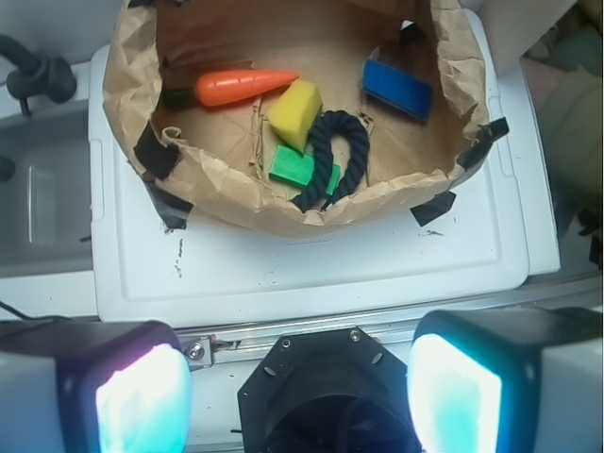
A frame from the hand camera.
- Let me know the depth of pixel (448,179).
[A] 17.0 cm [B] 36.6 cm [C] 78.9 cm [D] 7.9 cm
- [A]
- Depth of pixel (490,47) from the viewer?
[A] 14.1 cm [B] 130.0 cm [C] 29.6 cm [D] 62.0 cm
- [C]
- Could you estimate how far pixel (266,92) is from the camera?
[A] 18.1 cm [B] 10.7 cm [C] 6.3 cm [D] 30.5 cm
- [D]
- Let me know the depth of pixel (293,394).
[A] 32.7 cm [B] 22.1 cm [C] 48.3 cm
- [B]
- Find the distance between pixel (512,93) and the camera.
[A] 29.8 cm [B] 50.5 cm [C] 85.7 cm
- [A]
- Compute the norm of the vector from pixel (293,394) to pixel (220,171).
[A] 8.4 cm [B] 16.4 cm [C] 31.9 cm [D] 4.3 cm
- [B]
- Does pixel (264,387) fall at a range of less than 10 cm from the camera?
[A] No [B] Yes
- [A]
